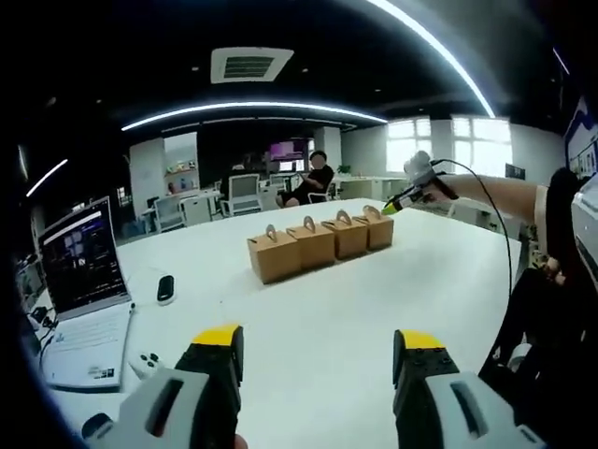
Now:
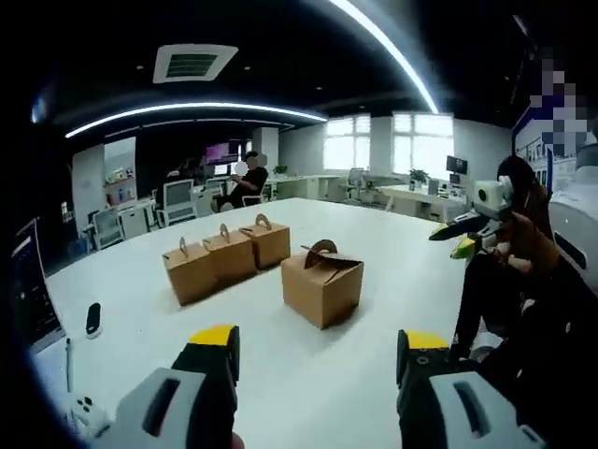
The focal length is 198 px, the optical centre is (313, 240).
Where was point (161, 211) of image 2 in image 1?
[225, 202]
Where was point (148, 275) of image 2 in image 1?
[224, 257]
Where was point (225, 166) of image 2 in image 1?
[290, 163]
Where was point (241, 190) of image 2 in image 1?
[307, 187]
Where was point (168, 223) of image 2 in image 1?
[233, 213]
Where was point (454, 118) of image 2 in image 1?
[510, 123]
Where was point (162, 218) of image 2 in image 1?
[226, 208]
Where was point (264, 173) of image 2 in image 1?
[330, 172]
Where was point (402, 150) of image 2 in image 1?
[462, 155]
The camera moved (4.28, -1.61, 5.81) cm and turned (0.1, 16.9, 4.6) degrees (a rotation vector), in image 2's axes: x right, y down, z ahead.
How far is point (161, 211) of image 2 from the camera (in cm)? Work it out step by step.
Same point in image 1: (225, 202)
Lens distortion: too large to triangulate
Depth ≈ 204.5 cm
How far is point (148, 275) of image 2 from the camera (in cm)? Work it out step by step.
Same point in image 1: (224, 257)
Lens distortion: too large to triangulate
Depth ≈ 40.1 cm
